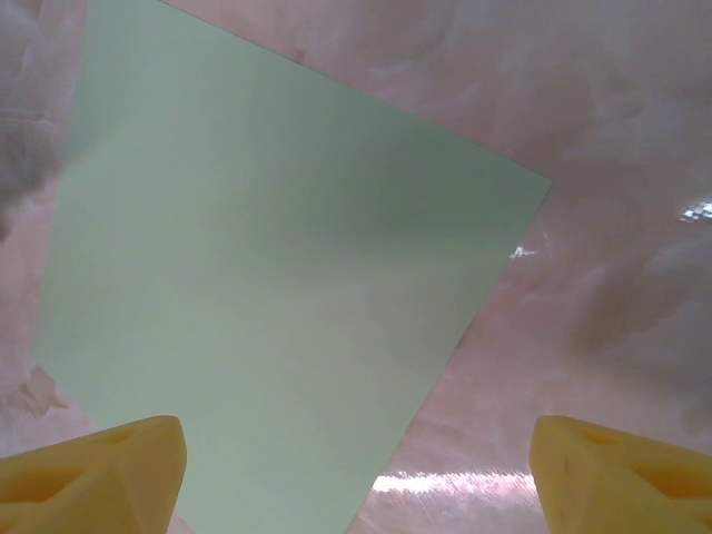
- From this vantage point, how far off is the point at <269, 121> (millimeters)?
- Depth: 141 mm.
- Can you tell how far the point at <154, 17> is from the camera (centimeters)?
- 15.8 cm or so.
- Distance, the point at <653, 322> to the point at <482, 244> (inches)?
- Roughly 1.7 in in a straight line.
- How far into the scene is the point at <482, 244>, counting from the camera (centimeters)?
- It's about 11.6 cm away.
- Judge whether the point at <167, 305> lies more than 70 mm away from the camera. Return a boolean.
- true
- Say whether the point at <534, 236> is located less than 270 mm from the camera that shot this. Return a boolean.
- true
